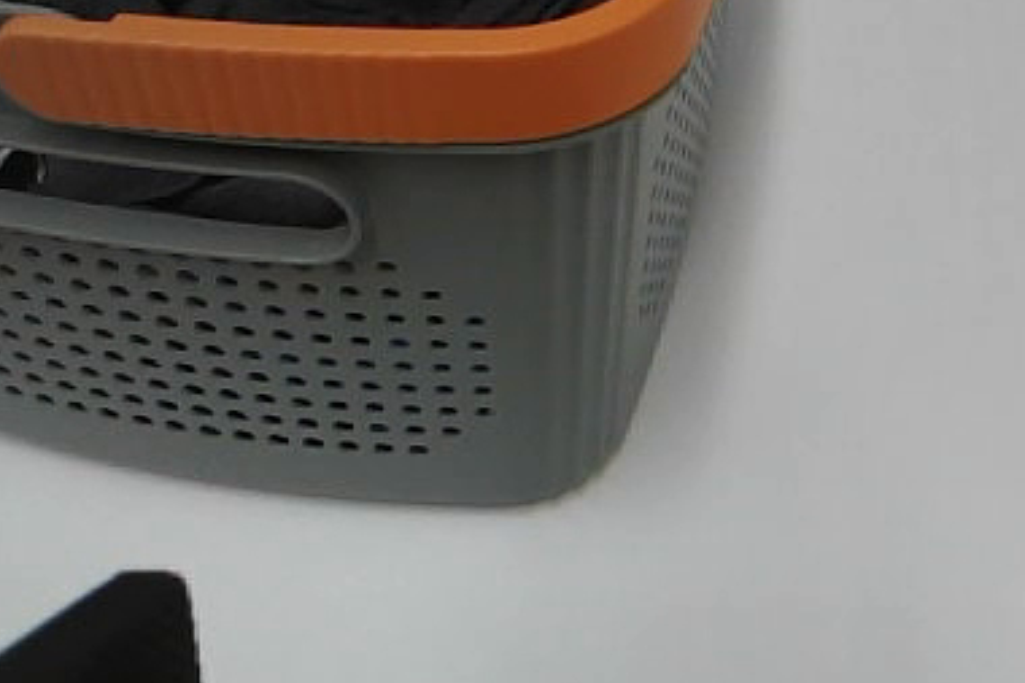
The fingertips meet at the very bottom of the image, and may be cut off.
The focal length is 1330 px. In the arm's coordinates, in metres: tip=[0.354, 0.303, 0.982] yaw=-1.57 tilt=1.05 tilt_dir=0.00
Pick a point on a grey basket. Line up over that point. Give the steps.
Grey basket: at (349, 76)
Where the gripper would land: below the picture
Offset right in the picture ≈ -0.062 m
Offset up in the picture ≈ 0.156 m
Picture right, in the arm's axes = (cos(yaw), sin(yaw)) = (cos(-1.57), sin(-1.57)) = (0.001, -1.000)
Picture up, in the arm's axes = (-sin(yaw), cos(yaw)) = (1.000, 0.001)
Move = offset right · picture right + offset up · picture up = -0.062 · (0.001, -1.000) + 0.156 · (1.000, 0.001) = (0.156, 0.062) m
Goal = tip + move = (0.354, 0.303) + (0.156, 0.062) = (0.510, 0.365) m
Distance to move = √(0.156² + 0.062²) = 0.168 m
Lined up to begin with (within 0.02 m)? 0.168 ≥ 0.02, so no
